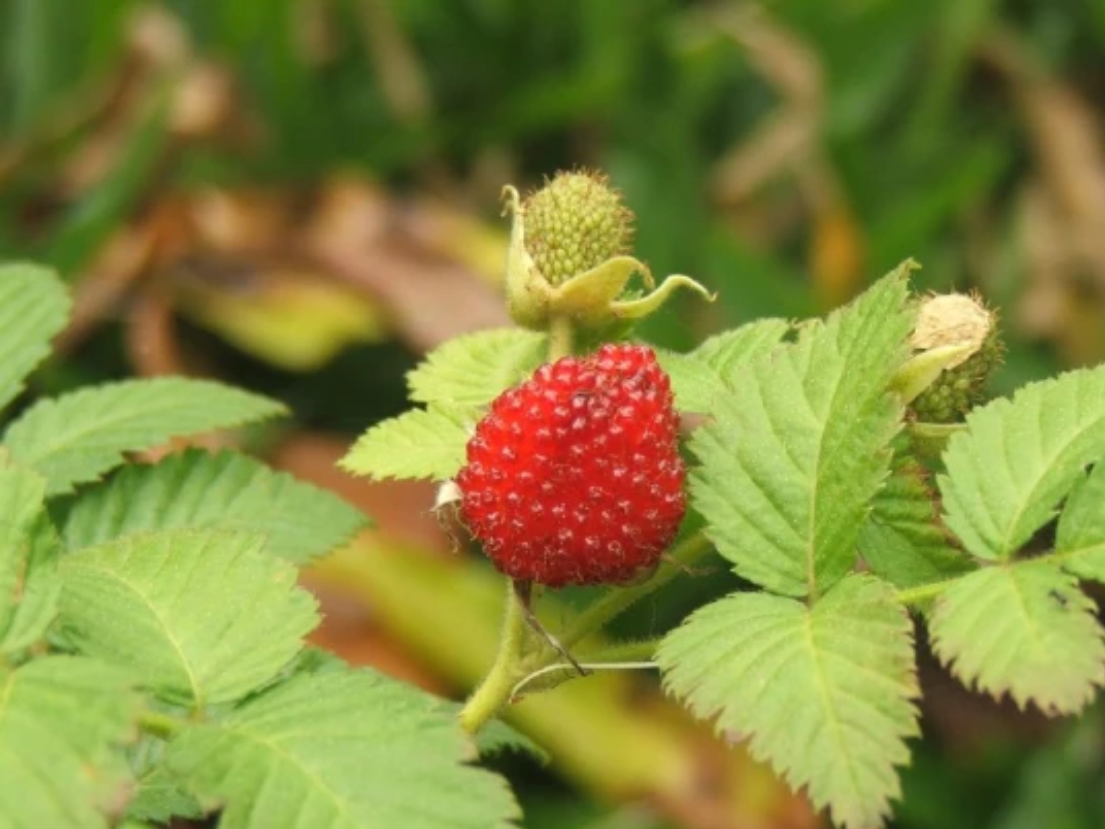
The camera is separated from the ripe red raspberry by 20.9 centimeters.
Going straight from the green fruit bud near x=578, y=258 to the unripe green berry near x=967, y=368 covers 3.3 centimeters.
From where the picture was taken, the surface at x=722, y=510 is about 21.4 centimeters away.
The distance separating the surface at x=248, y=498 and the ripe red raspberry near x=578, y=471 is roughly 4.6 centimeters.
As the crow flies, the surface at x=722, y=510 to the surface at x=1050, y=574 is 2.6 centimeters.
